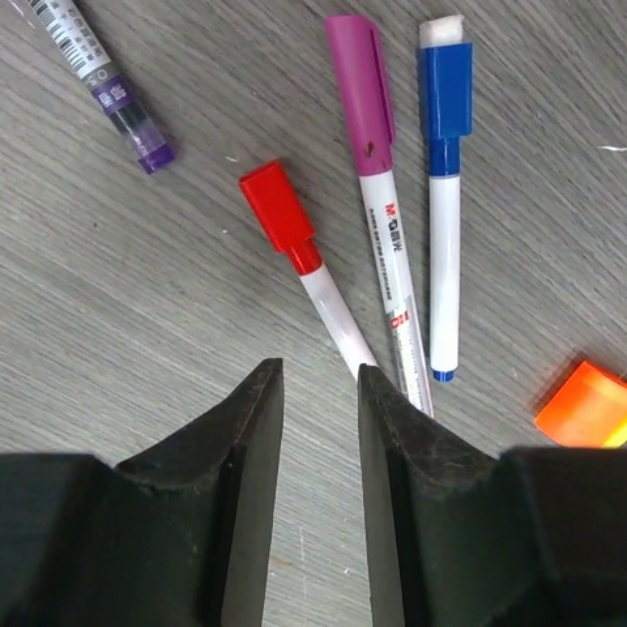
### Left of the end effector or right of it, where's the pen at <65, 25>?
Left

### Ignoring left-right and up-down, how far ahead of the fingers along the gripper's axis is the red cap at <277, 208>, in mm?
34 mm

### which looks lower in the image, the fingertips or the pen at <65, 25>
The fingertips

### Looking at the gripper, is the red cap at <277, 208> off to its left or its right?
Left

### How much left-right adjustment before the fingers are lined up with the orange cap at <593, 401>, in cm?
Right: 10.0 cm

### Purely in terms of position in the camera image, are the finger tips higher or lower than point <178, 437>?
Higher

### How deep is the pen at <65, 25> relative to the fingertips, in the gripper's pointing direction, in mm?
52 mm

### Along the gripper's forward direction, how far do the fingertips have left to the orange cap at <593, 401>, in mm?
12 mm

